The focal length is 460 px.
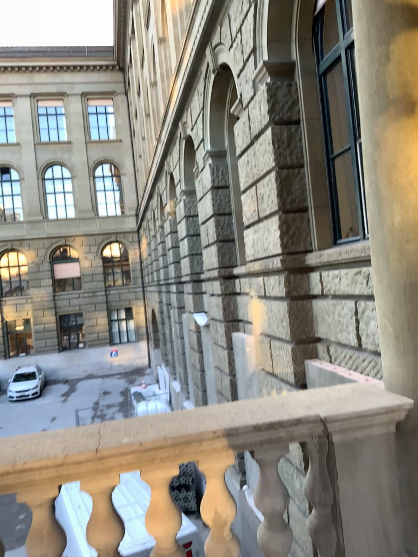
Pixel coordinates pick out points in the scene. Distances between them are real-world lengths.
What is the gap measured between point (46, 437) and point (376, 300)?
1.51m

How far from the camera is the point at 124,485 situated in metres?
1.79

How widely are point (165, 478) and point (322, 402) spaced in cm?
70

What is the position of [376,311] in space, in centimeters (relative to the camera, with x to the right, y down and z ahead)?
(77, 18, 212)

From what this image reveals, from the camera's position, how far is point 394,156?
77.5 inches

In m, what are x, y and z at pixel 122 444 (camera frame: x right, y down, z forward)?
(-0.32, 0.64, 1.72)

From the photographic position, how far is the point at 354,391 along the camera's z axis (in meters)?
2.00

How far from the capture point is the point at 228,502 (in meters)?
1.86

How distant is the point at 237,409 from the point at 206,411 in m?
0.13

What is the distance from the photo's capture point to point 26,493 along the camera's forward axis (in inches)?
67.0

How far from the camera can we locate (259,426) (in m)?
1.80

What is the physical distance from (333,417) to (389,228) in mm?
836

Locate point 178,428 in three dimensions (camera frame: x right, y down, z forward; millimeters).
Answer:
(-113, 597, 1769)

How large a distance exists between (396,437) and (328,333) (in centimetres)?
264

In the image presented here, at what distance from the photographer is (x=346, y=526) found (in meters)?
1.88

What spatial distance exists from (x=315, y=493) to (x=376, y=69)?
185cm

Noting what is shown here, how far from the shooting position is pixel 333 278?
4520 millimetres

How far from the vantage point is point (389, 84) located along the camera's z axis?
199 cm
